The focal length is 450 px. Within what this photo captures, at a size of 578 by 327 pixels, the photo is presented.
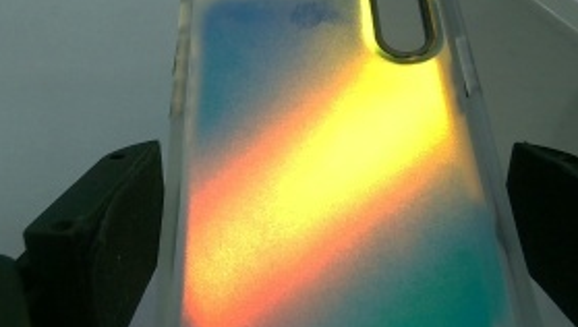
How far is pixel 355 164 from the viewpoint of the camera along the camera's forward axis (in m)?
0.085

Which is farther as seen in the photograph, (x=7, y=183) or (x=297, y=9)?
(x=7, y=183)

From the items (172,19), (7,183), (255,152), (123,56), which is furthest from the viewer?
(172,19)

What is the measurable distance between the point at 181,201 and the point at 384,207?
0.037 m

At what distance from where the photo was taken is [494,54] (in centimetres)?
25.2

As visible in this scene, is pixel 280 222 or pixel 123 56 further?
pixel 123 56

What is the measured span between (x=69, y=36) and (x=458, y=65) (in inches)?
7.31

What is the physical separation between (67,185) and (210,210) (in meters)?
0.098

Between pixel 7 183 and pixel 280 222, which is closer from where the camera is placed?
pixel 280 222

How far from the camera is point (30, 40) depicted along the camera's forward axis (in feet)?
0.647

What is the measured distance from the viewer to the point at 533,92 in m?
0.243

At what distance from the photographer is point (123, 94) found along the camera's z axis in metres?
0.198

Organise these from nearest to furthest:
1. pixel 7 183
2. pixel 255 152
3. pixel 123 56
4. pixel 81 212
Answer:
pixel 81 212
pixel 255 152
pixel 7 183
pixel 123 56

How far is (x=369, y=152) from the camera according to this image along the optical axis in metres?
0.086

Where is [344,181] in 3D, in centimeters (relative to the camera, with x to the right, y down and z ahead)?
(1.0, 0.3, 8.4)

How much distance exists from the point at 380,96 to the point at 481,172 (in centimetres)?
2.5

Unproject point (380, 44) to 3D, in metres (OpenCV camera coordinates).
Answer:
(0.020, -0.026, 0.099)

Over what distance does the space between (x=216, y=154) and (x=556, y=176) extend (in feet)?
0.204

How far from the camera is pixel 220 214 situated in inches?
3.18

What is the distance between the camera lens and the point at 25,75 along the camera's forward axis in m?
0.182

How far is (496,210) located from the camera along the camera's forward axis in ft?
0.265

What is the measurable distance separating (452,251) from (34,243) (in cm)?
6.6

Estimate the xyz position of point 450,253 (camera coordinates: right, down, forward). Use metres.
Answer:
(0.028, 0.016, 0.078)
